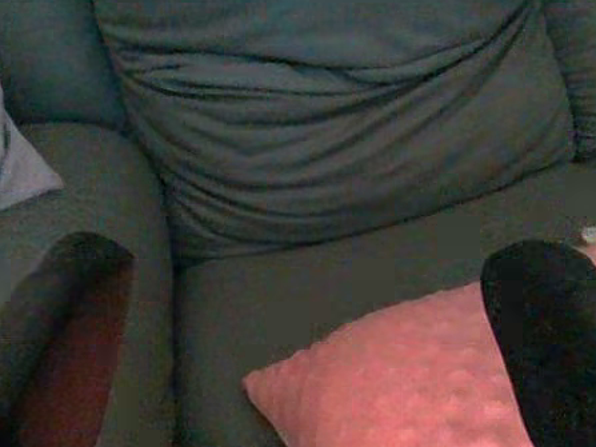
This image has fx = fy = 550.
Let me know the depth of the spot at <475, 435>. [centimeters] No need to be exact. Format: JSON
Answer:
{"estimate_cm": 26}
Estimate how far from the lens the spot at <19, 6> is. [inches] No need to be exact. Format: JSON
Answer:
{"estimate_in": 21}
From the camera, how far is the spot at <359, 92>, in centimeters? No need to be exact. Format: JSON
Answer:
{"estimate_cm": 54}
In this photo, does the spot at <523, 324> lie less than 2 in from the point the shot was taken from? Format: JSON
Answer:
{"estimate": false}
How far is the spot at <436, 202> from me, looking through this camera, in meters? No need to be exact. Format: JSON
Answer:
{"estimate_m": 0.59}
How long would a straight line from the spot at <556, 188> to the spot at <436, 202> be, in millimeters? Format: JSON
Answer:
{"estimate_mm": 133}
